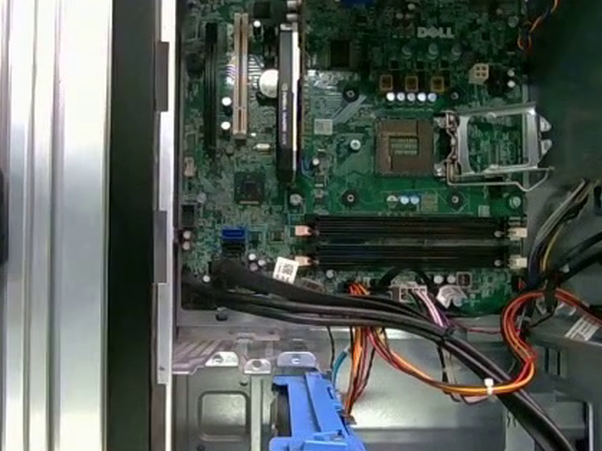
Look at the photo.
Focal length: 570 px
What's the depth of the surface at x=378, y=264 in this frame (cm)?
39.8 cm.
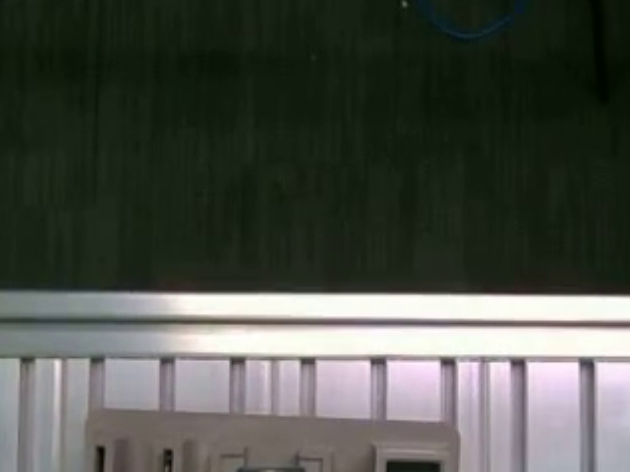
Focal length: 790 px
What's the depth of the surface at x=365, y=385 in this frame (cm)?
43.9 cm.
